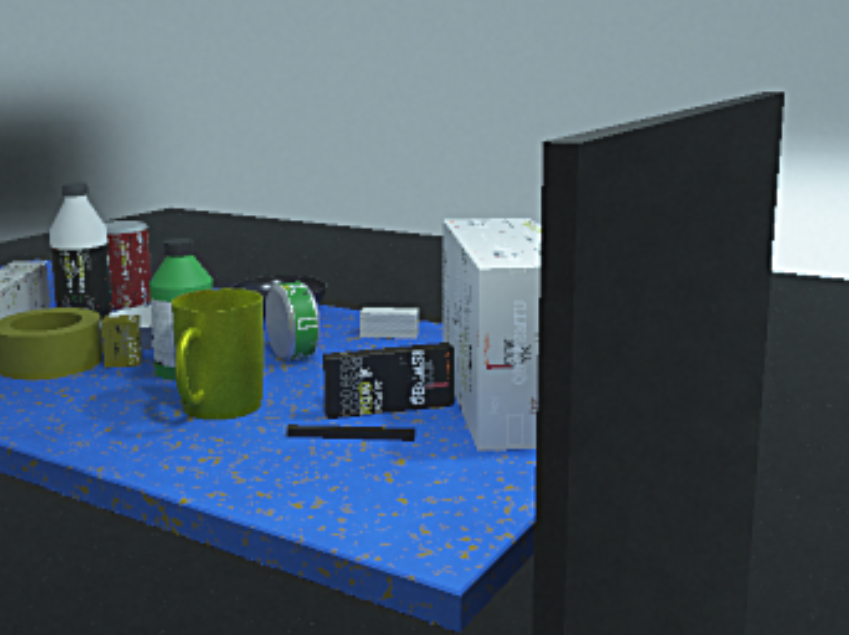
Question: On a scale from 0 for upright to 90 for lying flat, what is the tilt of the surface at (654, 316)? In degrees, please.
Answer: 0

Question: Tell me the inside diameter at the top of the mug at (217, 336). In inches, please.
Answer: 3.2

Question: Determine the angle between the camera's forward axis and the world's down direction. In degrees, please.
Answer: 74

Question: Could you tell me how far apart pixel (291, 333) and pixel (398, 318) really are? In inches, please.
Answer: 6.3

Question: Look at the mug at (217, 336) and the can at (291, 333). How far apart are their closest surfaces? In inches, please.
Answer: 3.0

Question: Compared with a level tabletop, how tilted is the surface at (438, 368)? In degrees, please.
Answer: 90

